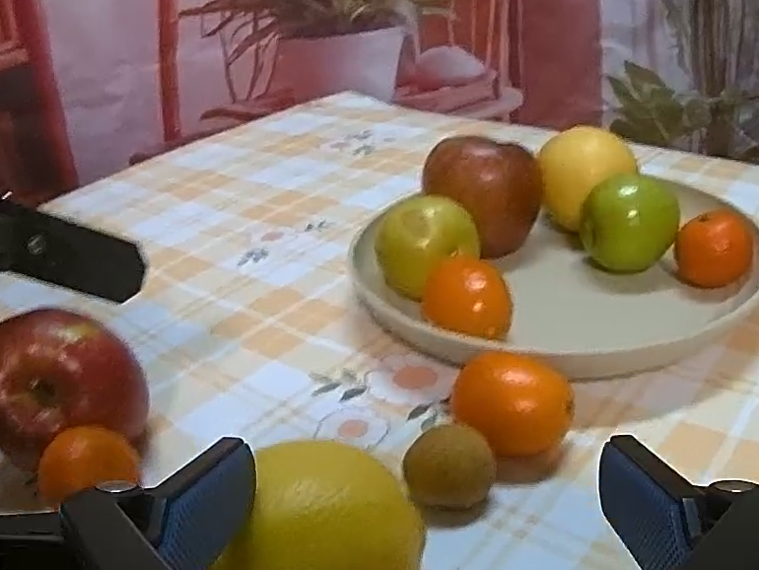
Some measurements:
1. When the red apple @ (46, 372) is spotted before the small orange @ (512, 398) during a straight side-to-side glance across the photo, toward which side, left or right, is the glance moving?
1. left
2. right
2
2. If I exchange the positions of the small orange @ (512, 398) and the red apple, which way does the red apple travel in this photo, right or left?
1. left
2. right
2
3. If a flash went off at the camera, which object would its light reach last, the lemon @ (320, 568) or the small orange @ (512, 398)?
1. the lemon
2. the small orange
2
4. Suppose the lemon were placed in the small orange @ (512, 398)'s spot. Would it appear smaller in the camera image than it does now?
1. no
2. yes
2
